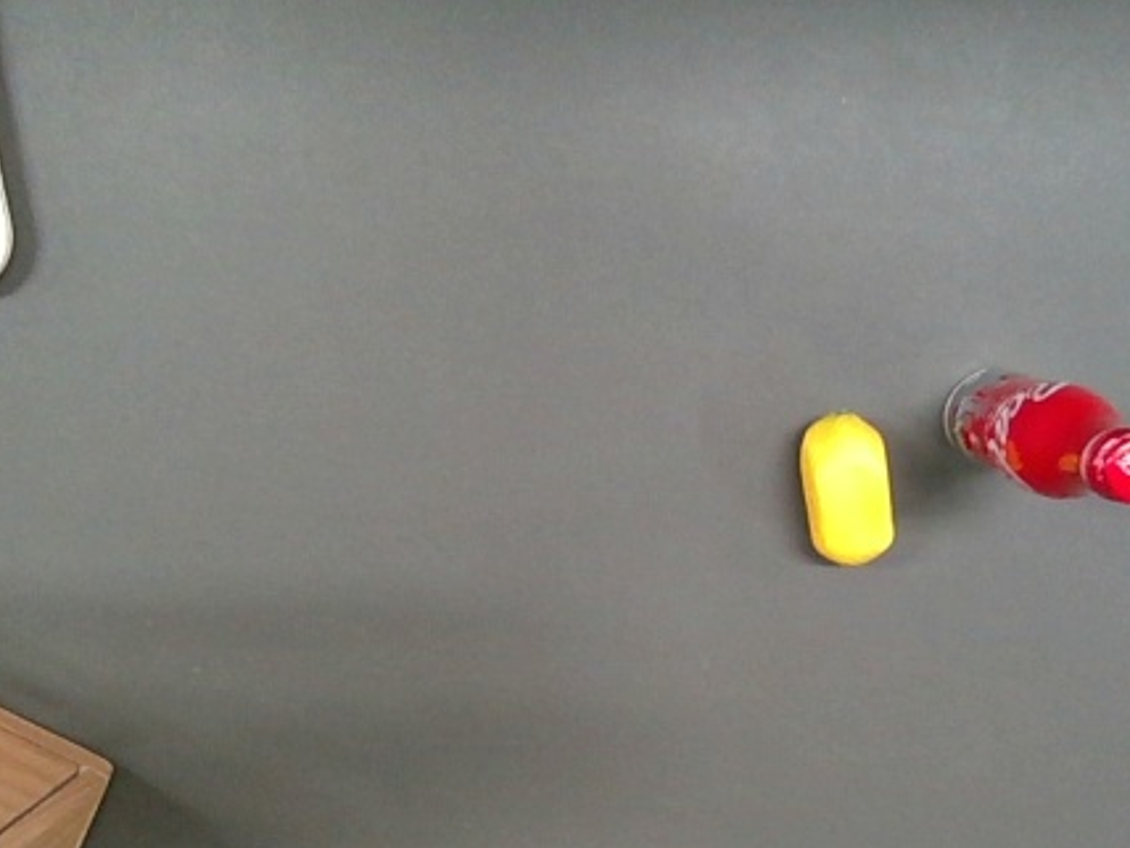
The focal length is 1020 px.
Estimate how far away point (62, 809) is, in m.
0.564
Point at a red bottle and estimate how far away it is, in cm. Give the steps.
Pixel: (1052, 437)
Opposite edges: (1034, 490), (1084, 388)
Size in pixels = sqrt((1084 - 1034)^2 + (490 - 388)^2) = 114 px
Physical size: about 4.9 cm
Depth = focal length * physical size / size in pixels = 1020 * 4.9 / 114 = 43.8 cm
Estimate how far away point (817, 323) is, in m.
0.547
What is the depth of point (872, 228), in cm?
53.4
